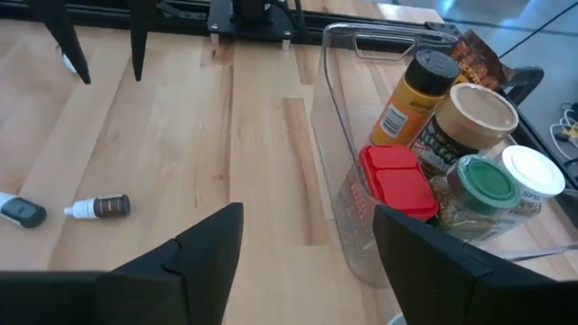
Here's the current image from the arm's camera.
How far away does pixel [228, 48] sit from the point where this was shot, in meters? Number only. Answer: 0.432
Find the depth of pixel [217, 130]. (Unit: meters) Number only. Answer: 0.335
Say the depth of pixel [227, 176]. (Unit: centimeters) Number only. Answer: 30.0
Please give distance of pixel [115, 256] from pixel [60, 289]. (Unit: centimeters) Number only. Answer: 24.1
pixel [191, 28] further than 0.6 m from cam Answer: No.
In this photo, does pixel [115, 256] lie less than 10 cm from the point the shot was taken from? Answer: No.
